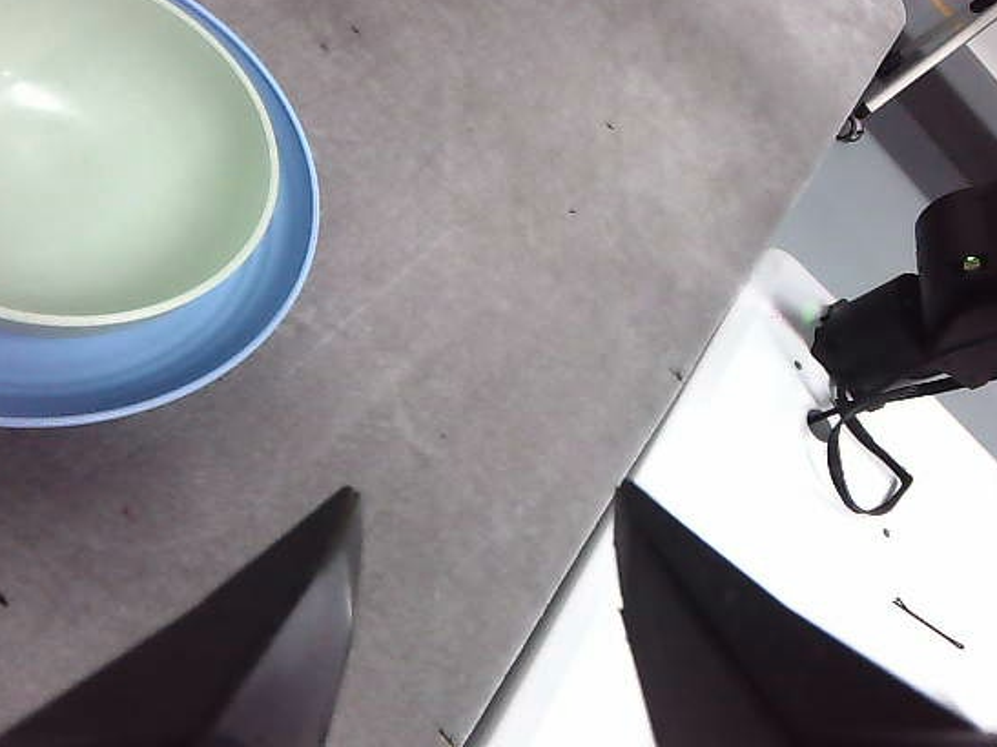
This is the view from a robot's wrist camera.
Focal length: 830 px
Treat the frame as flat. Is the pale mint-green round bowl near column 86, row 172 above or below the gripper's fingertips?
above
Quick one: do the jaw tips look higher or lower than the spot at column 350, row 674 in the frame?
higher
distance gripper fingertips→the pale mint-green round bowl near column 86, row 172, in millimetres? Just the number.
237
